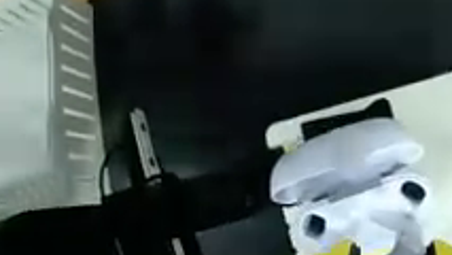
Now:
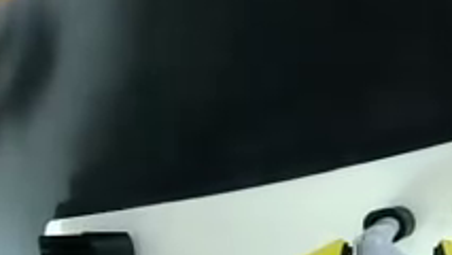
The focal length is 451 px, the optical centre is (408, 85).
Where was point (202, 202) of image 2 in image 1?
[426, 84]
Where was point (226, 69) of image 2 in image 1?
[423, 21]
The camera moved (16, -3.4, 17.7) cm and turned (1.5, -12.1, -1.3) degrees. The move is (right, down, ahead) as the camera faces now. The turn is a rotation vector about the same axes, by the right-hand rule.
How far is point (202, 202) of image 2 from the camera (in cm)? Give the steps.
Same point in image 1: (426, 84)
Lens distortion: too large to triangulate
Depth: about 15.0 cm
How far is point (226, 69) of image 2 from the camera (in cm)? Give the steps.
Same point in image 1: (423, 21)
Lens distortion: too large to triangulate
Depth: about 16.8 cm
